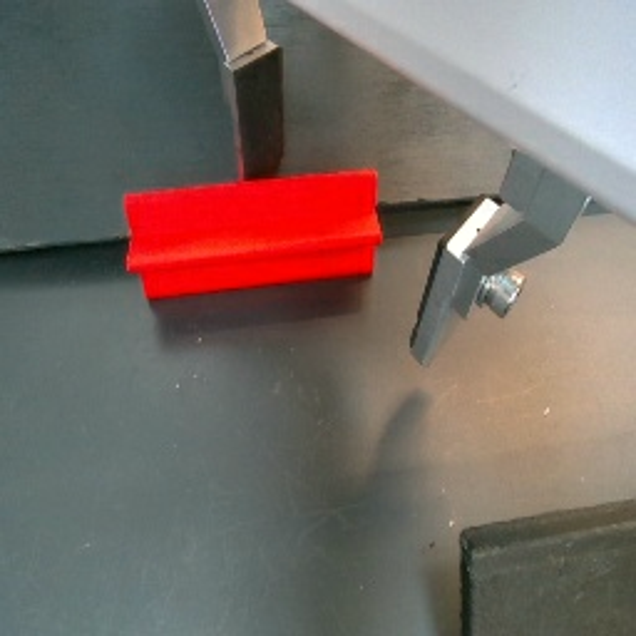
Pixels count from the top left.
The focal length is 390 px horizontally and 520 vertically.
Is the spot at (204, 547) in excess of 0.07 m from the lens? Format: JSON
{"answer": true}
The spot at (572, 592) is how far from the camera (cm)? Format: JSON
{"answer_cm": 8.6}
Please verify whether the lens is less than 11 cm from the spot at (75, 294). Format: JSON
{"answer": false}
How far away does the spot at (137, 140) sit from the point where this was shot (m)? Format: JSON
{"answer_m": 0.172}
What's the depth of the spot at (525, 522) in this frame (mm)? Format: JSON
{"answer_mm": 87}
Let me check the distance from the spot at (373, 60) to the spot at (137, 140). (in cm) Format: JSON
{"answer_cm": 11.0}
